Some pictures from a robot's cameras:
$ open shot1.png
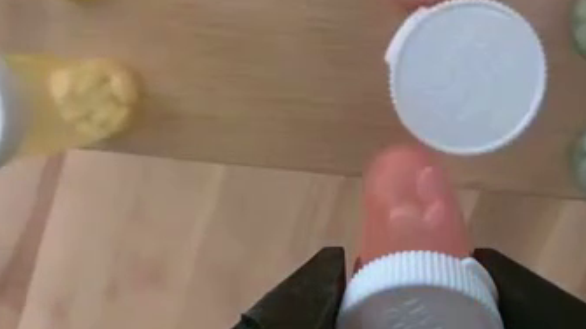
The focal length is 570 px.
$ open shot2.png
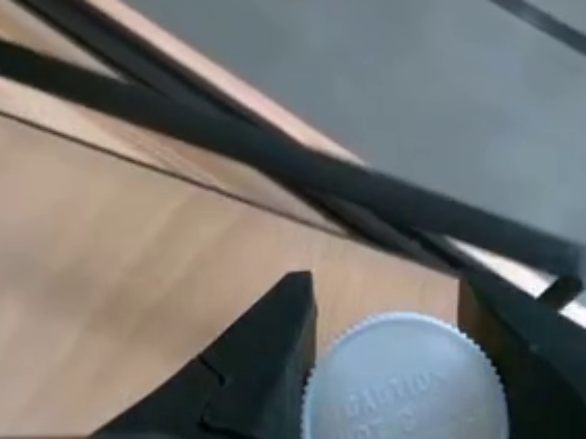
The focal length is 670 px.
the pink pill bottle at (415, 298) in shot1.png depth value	7.9 cm
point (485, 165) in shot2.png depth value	150.1 cm
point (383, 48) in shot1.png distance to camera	15.1 cm
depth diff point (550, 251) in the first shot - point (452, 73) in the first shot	19.5 cm
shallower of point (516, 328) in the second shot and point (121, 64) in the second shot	point (516, 328) in the second shot
